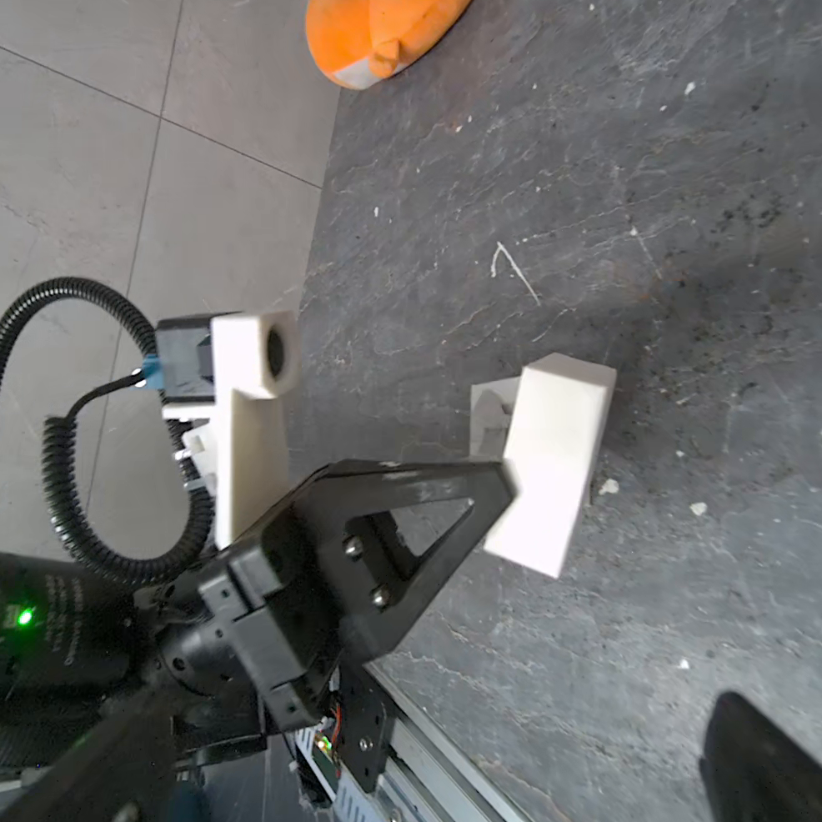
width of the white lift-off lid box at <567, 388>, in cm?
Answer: 3.3 centimetres
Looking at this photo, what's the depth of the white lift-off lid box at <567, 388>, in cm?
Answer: 20.3 centimetres
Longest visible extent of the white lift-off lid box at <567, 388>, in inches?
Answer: 3.0 inches
